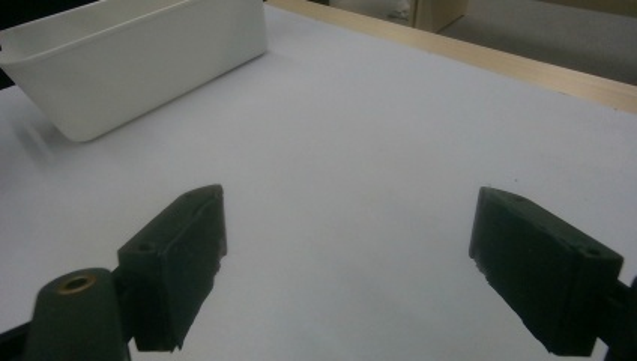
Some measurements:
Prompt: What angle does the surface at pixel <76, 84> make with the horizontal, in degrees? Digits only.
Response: 86

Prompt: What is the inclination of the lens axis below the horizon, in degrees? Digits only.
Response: 47

